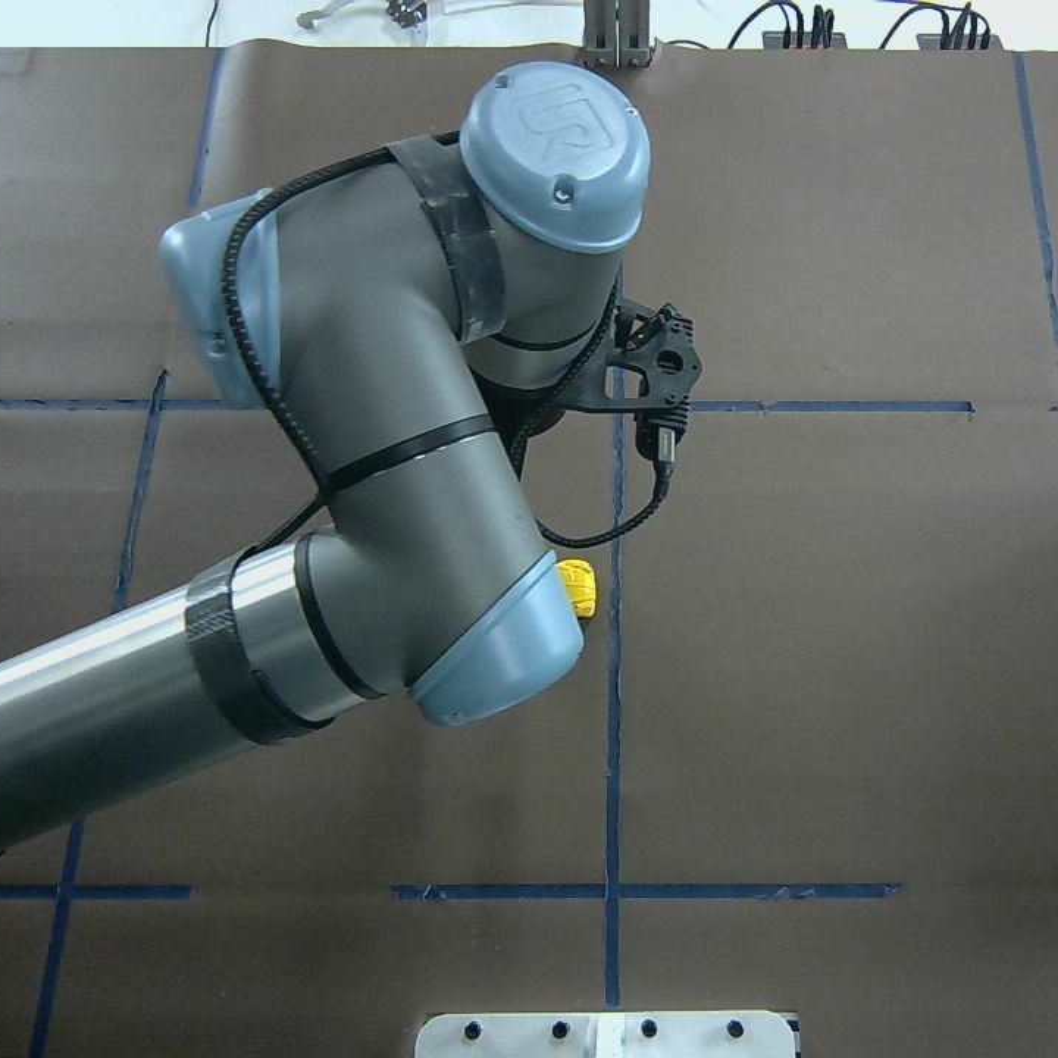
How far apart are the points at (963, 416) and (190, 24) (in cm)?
98.1
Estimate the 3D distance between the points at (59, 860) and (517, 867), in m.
0.34
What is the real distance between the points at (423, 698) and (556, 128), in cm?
22.9
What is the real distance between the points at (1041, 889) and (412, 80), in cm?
92.6
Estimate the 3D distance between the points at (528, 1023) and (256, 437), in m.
0.52
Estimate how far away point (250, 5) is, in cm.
119.4
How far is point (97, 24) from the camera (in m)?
1.19
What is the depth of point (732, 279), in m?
0.94
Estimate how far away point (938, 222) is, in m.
0.97
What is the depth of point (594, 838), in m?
0.77
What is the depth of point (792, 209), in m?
0.97
